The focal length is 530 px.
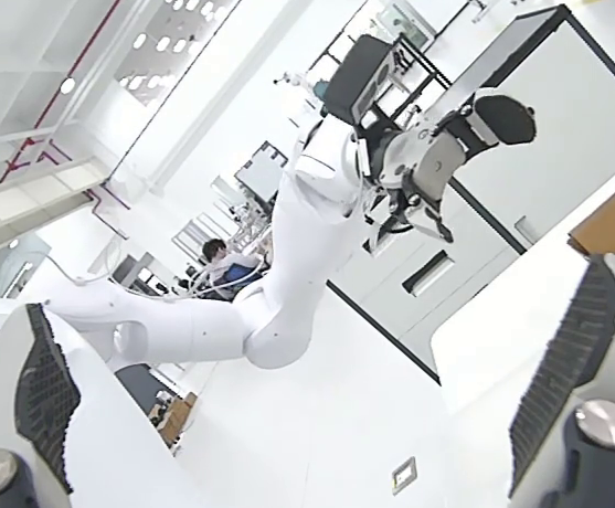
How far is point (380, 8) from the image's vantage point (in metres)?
5.55

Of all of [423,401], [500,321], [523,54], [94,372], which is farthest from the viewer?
[423,401]

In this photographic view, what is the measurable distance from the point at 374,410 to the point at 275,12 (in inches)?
177.06

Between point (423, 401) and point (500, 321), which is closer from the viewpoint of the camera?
point (500, 321)

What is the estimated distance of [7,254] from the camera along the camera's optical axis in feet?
19.15

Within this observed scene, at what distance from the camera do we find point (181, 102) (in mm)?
5762

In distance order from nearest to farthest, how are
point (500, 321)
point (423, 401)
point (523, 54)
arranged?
point (500, 321) < point (523, 54) < point (423, 401)

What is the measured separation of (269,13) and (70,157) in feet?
8.88

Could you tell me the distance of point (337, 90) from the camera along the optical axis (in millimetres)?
430

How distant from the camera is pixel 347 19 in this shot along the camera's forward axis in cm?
557.8

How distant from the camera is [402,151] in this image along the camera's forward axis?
1.556ft

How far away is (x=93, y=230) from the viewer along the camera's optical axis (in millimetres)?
5803

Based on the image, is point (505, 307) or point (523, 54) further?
point (523, 54)

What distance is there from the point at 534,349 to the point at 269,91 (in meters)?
5.36

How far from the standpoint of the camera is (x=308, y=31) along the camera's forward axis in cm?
561.7

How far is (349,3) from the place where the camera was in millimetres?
5562

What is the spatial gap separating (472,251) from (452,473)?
0.56 metres

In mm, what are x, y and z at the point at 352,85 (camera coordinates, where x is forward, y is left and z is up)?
(427, -30, 132)

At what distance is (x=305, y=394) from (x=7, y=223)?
3.78 meters

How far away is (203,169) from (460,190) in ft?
16.47

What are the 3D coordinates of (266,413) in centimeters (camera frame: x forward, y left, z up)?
(380.9, 34.8, -117.7)

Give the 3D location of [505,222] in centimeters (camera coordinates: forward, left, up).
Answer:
(108.1, -39.3, 5.9)
